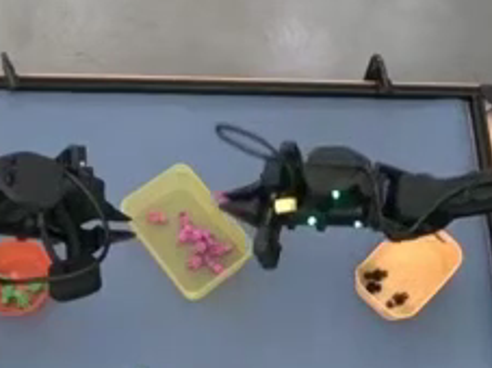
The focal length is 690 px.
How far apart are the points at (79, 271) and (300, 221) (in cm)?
29.6
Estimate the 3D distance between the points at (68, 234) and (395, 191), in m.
0.396
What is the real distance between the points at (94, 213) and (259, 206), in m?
0.240
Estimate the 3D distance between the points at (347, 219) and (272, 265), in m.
0.111
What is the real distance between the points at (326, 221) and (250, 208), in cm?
10.2
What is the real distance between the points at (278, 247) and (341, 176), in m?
0.141
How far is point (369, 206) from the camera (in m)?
0.823
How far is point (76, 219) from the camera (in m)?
0.769
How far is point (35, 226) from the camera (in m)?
0.772
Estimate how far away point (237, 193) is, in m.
0.952
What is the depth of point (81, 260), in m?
0.782
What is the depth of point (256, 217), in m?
0.900
